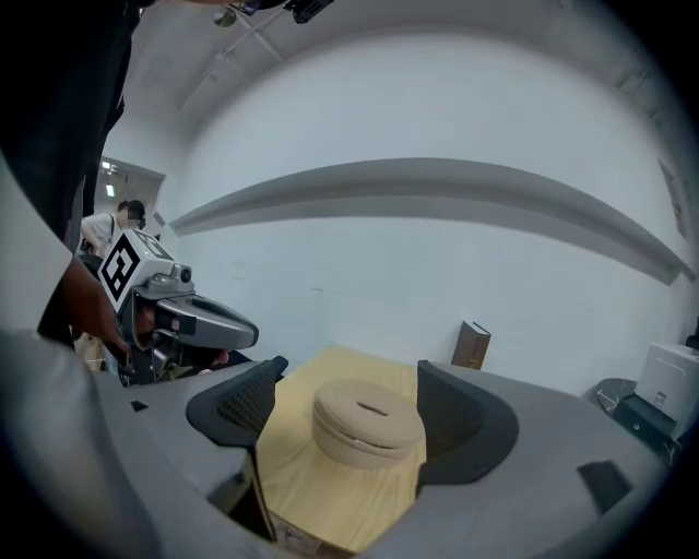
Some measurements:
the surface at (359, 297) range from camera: 685 mm.
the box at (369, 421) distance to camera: 232 mm.
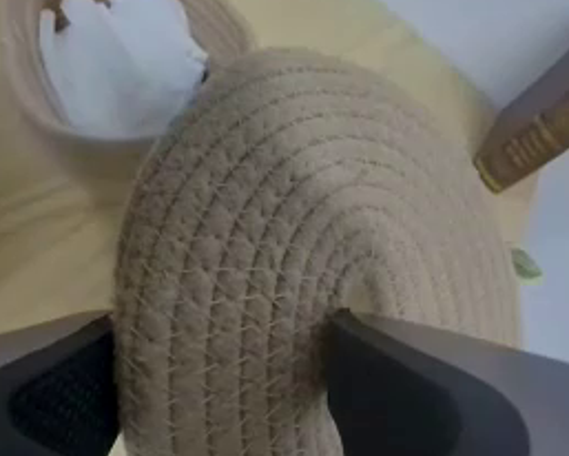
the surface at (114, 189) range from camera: 209 mm.
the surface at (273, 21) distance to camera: 323 mm.
